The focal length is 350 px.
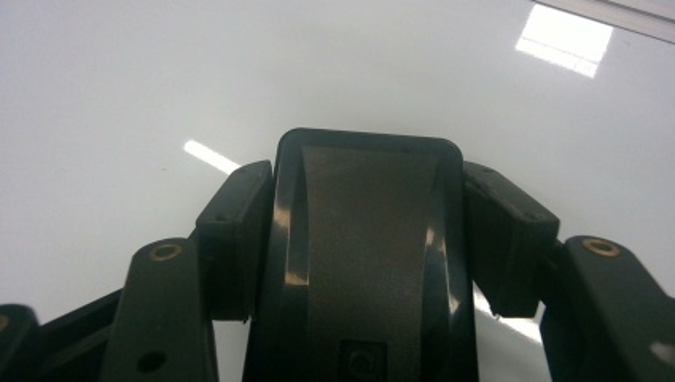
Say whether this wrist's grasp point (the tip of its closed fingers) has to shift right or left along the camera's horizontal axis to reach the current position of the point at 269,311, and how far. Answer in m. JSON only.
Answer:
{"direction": "left", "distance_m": 0.023}

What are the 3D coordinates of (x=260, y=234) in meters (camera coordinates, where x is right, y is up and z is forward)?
(-0.018, -0.010, 0.081)

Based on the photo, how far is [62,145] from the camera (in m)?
0.135

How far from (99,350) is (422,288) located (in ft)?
0.205

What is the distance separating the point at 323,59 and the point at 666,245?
139 millimetres

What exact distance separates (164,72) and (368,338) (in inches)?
5.41

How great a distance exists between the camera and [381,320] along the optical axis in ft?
0.235

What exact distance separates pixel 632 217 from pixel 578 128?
0.118 feet

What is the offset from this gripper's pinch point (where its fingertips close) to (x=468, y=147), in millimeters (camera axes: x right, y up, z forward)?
(40, 23, 15)

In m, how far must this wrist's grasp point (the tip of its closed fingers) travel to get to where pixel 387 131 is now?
0.036

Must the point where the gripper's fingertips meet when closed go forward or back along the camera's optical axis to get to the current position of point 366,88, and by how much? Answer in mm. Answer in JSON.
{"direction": "forward", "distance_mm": 26}

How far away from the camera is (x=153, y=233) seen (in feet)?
0.394

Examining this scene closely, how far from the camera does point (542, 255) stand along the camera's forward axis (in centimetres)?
7.2

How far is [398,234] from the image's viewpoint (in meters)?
0.080

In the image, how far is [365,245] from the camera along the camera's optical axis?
79mm

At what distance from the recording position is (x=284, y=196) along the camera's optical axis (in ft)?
0.281

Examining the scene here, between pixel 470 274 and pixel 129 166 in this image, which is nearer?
pixel 470 274

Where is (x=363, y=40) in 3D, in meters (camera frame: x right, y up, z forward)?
(0.012, 0.064, 0.147)

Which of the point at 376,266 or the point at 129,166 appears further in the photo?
the point at 129,166

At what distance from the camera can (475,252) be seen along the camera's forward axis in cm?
8.4

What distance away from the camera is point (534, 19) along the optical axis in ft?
0.474

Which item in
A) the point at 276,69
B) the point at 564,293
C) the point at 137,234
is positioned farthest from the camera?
the point at 276,69

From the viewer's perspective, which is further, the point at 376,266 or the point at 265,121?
the point at 265,121

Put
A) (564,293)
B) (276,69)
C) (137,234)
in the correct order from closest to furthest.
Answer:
(564,293)
(137,234)
(276,69)

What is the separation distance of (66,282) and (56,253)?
1.1 centimetres

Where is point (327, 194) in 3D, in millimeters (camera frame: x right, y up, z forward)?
(-2, -1, 84)

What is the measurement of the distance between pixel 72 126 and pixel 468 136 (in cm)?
15.6
